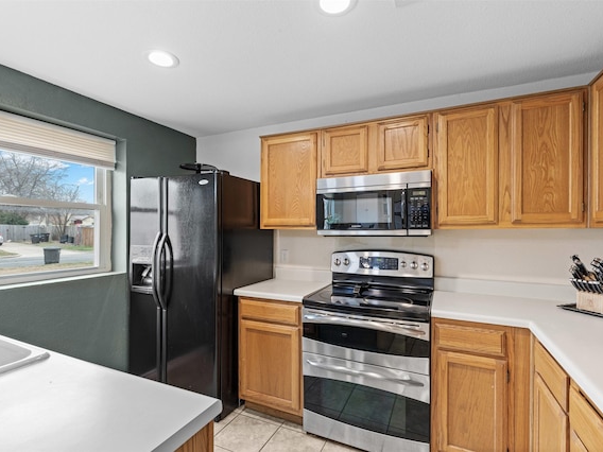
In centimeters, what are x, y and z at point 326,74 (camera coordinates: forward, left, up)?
(201, -16, 96)

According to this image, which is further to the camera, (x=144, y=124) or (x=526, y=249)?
(x=144, y=124)

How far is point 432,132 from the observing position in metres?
2.10

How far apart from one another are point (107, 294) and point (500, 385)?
2.72 meters

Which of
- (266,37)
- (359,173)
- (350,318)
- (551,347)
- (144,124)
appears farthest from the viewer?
(144,124)

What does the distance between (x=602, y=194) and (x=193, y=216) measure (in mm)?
2416

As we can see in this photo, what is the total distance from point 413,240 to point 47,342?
2.67m

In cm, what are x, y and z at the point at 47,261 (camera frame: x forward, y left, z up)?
(228, 184, -26)

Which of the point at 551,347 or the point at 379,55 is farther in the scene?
the point at 379,55

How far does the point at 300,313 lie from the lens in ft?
7.07

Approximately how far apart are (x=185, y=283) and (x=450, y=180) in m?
1.97

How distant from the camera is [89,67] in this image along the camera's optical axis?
1907 millimetres

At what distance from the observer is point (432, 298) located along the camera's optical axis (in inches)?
82.6

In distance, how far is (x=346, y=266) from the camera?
8.42 ft

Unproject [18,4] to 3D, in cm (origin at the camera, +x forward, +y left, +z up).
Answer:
(139, 124, 97)

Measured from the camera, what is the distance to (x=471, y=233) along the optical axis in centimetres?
228

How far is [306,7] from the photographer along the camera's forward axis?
4.61ft

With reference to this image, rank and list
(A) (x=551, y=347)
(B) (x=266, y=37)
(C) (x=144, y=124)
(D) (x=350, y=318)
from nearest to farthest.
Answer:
(A) (x=551, y=347) → (B) (x=266, y=37) → (D) (x=350, y=318) → (C) (x=144, y=124)

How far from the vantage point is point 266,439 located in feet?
6.73

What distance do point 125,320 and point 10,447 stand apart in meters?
2.23

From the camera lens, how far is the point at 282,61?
1844 millimetres

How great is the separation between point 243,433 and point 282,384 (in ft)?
1.29
